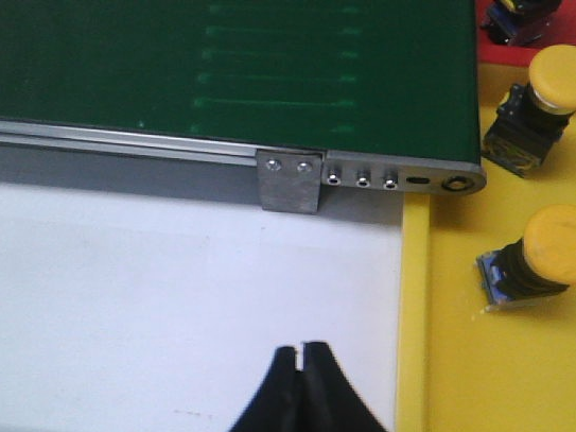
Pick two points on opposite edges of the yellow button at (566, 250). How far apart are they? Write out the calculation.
Real span ~ 3.7 cm
Opposite edges: (566, 205), (566, 283)
Span in the image = 283 - 205 = 78 px
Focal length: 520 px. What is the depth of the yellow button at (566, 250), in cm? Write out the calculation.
Depth = focal length * real span / span in the image = 520 * 3.7 / 78 = 24.7 cm
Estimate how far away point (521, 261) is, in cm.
25.5
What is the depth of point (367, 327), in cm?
29.6
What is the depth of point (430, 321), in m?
0.295
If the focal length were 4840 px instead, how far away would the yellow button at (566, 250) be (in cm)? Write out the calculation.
Depth = focal length * real span / span in the image = 4840 * 3.7 / 78 = 229.6 cm
